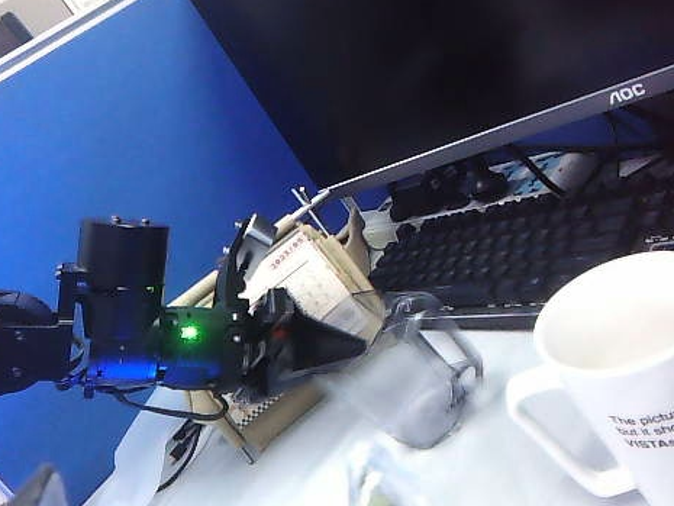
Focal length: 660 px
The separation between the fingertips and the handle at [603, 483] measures 13.7 in.
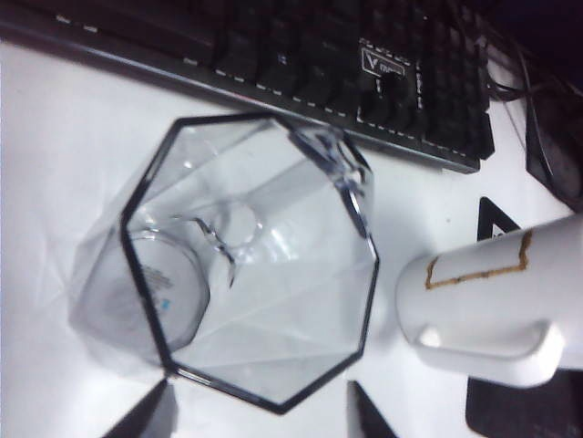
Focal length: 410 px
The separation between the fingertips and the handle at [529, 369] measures 6.0 in.
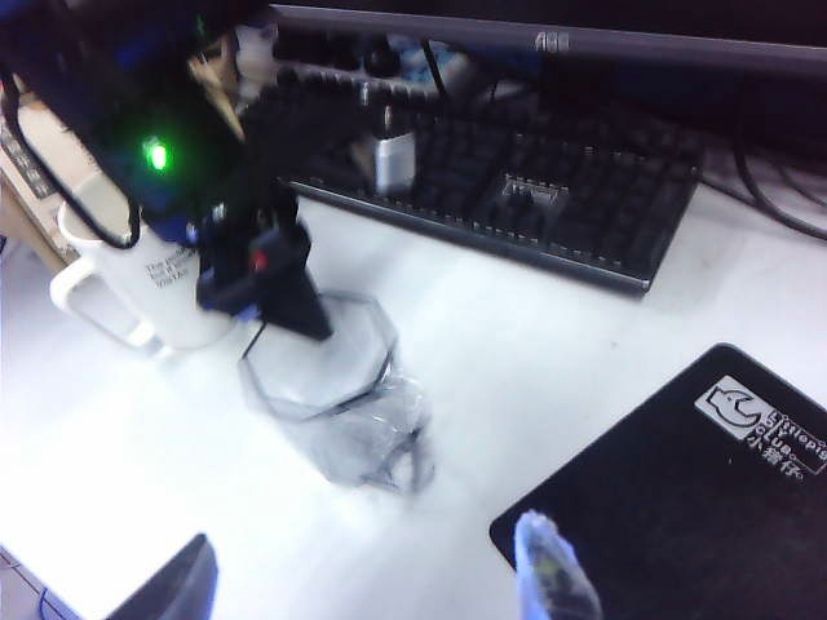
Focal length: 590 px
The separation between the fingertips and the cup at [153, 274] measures 13.2 in.
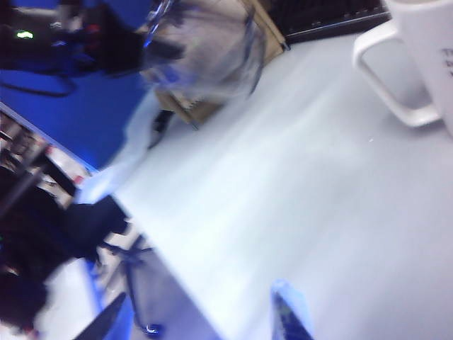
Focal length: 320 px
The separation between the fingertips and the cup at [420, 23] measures 6.3 in.
